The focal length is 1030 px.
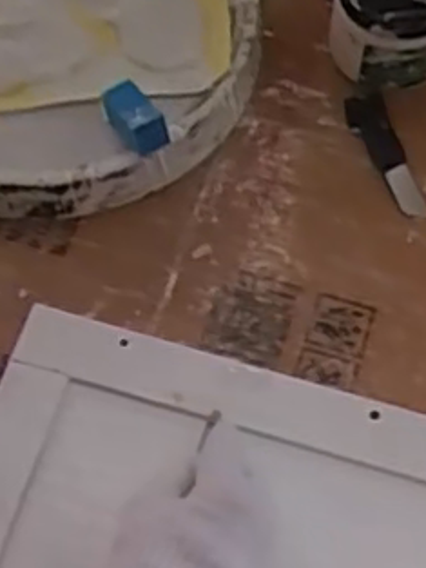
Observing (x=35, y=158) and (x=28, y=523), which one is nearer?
(x=28, y=523)

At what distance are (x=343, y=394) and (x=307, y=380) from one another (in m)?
0.024

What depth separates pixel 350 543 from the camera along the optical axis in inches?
22.83

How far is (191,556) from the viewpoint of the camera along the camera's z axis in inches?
19.92

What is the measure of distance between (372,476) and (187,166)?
24.1 centimetres

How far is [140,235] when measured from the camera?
685mm

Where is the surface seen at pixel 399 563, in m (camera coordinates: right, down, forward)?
(0.106, 0.159, 0.575)

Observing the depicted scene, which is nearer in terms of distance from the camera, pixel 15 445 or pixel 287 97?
pixel 15 445

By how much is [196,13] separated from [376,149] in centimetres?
16.0

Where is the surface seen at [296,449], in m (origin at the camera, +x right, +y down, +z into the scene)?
(0.049, 0.098, 0.604)

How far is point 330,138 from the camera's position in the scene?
0.700 metres

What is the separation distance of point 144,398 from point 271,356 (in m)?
0.082

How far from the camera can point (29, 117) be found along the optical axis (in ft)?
2.291

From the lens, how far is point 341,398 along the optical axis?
2.017 feet

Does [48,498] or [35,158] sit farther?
[35,158]

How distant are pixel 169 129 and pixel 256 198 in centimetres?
7.3

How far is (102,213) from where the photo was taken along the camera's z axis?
0.693m

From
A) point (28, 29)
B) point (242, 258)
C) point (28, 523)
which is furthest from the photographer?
point (28, 29)

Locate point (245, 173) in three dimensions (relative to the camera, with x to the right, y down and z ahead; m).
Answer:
(0.022, -0.074, 0.696)

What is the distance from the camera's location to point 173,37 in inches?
28.71

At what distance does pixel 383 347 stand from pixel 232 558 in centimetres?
19.0

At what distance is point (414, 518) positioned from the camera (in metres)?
0.586

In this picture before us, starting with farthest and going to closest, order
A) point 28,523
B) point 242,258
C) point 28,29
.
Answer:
point 28,29
point 242,258
point 28,523
